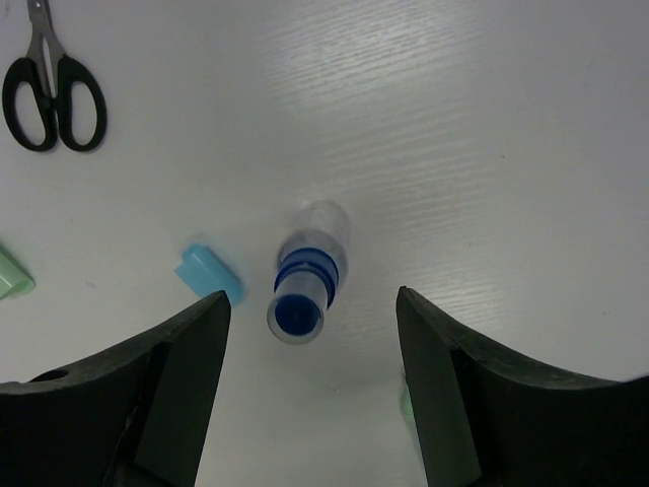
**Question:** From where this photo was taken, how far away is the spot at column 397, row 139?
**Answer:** roughly 0.229 m

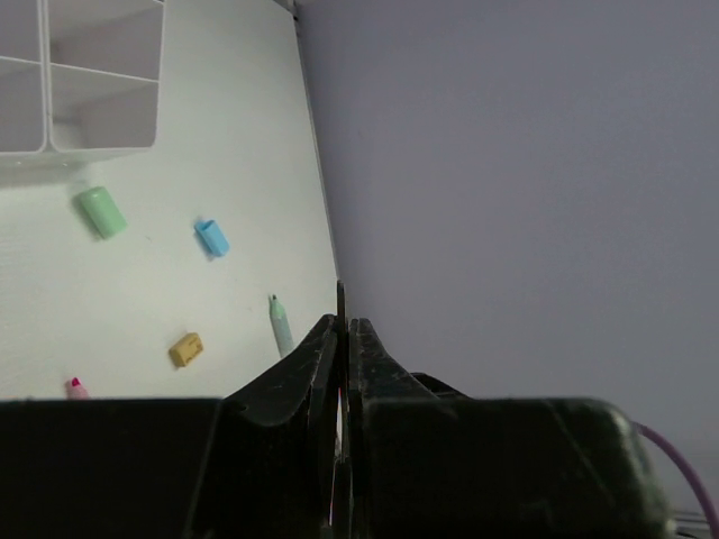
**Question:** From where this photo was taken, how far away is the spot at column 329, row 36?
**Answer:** roughly 0.818 m

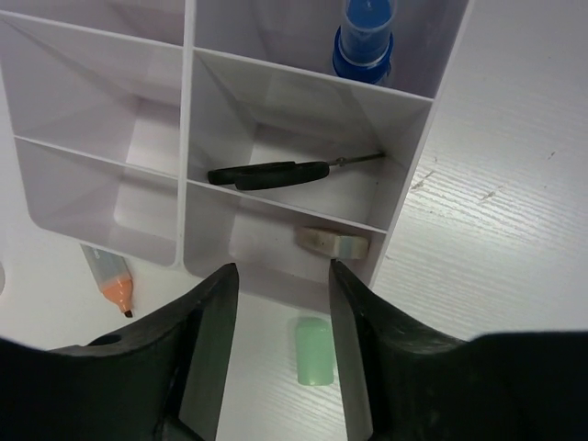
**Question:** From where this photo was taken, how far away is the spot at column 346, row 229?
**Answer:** roughly 0.205 m

